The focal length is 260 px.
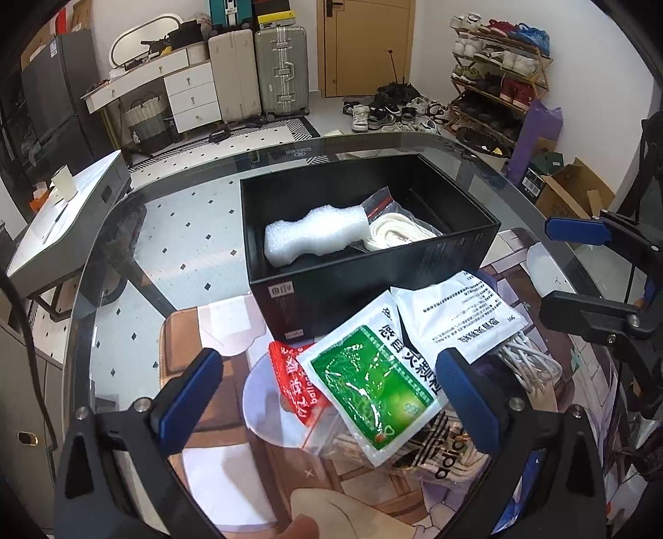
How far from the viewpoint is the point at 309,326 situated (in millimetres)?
167

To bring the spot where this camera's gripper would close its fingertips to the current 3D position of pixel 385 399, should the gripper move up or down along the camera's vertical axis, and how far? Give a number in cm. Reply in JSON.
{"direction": "down", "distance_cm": 2.9}

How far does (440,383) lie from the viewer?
0.103 m

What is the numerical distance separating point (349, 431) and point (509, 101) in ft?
5.435

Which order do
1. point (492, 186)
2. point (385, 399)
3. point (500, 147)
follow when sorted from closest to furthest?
point (385, 399) < point (492, 186) < point (500, 147)

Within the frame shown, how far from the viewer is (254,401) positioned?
153mm

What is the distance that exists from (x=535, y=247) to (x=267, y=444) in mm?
351

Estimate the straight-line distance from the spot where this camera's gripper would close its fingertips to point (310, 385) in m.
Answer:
0.032

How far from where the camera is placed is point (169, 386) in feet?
0.230

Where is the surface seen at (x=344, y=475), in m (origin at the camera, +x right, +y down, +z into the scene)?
(0.009, 0.126, 0.123)

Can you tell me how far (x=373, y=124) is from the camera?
139.6cm

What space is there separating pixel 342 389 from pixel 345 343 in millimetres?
26

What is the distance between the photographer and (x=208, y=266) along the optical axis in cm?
76.3

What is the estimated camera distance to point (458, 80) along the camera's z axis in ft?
3.756

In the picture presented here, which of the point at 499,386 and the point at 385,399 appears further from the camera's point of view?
the point at 499,386

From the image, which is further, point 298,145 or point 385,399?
point 298,145

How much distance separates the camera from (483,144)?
0.855 metres

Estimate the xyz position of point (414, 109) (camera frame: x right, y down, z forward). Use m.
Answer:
(0.608, -1.192, 1.471)

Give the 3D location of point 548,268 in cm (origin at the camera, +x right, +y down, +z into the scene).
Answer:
(26.2, -0.8, 22.3)

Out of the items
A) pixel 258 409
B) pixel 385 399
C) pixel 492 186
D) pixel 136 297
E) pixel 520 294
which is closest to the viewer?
pixel 385 399

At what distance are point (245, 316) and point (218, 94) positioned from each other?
178.8 centimetres

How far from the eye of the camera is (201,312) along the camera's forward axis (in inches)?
7.62

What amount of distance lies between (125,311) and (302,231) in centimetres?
83.4

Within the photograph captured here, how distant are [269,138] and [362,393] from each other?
5.153 feet

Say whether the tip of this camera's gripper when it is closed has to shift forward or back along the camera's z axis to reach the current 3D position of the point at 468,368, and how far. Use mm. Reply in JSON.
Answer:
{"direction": "back", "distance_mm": 42}

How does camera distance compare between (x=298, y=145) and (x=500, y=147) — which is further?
(x=500, y=147)

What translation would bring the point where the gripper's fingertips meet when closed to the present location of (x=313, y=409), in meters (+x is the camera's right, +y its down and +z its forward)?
(-0.009, 0.042, 0.001)
